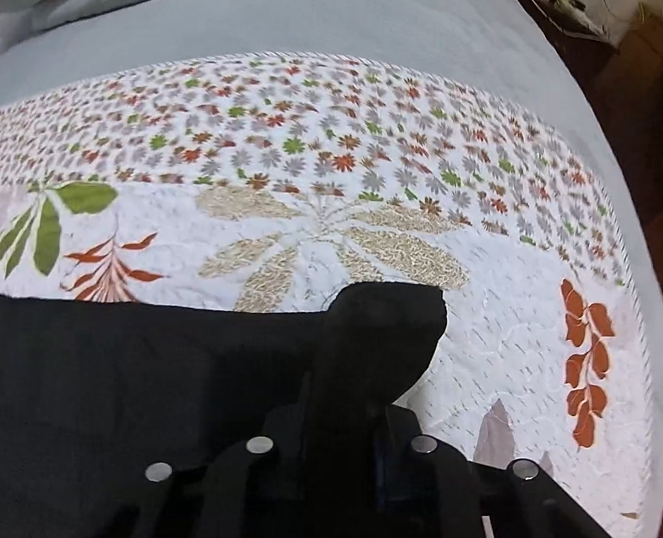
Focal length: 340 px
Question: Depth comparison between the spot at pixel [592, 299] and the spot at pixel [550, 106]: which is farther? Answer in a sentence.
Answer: When the spot at pixel [592, 299] and the spot at pixel [550, 106] are compared by camera distance, the farther is the spot at pixel [550, 106].

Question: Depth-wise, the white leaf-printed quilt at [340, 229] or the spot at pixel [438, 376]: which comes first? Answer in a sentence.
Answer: Out of the white leaf-printed quilt at [340, 229] and the spot at pixel [438, 376], closest to the camera is the spot at pixel [438, 376].

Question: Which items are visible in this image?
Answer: The image shows a white leaf-printed textile, a piece of black material, a pale grey covering beneath them, and the black parts of a gripper with round silver fasteners.

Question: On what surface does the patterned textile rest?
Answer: It rests on a soft, pale grey surface that resembles a bed or a similar piece of upholstered furniture.

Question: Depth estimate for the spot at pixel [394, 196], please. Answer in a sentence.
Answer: The distance between the camera and the spot at pixel [394, 196] comes out to 18.0cm.

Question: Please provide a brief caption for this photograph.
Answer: A black gripper and a piece of black material appear above a white textile decorated with colourful leaves.

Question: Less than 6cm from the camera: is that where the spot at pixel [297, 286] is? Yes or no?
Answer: no

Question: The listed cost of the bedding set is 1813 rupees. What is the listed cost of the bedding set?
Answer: The listed cost of the bedding set is 1813 rupees.

